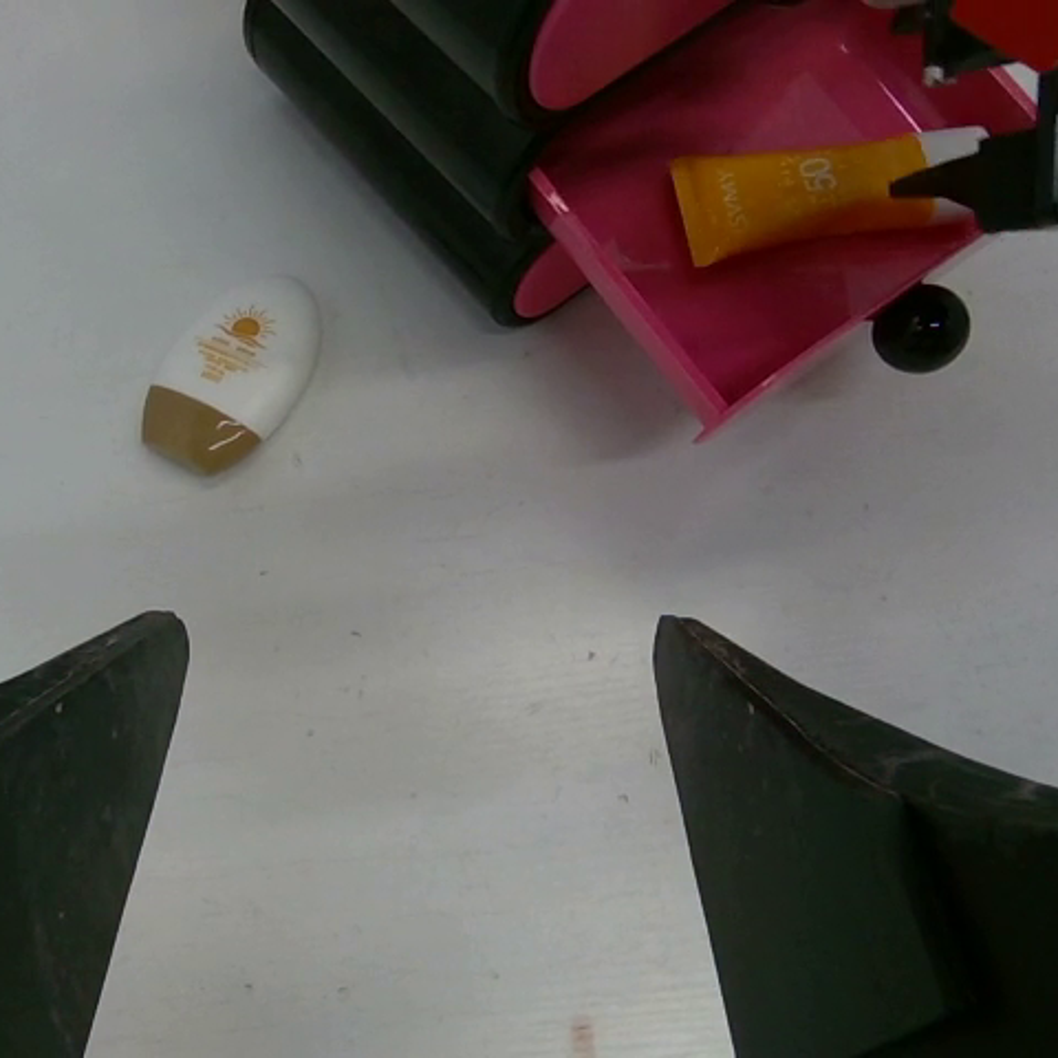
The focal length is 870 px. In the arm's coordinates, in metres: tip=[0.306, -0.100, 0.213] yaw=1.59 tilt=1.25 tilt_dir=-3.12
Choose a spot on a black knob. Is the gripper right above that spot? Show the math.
Black knob: pixel (926, 329)
Going straight down, the gripper lands at: (438, 764)
Error right in the picture ≈ 0.168 m
Error up in the picture ≈ 0.133 m
Picture right, in the arm's axes = (cos(yaw), sin(yaw)) = (cos(1.59), sin(1.59)) = (-0.019, 1.000)
Picture up, in the arm's axes = (-sin(yaw), cos(yaw)) = (-1.000, -0.019)
Move = error right × picture right + error up × picture up = 0.168 × (-0.019, 1.000) + 0.133 × (-1.000, -0.019) = (-0.136, 0.165) m
New position = tip + move = (0.306, -0.100) + (-0.136, 0.165) = (0.170, 0.065) m
Distance to move = √((-0.136)² + 0.165²) = 0.214 m
Lined up (within 0.02 m)? 0.214 ≥ 0.02, so no
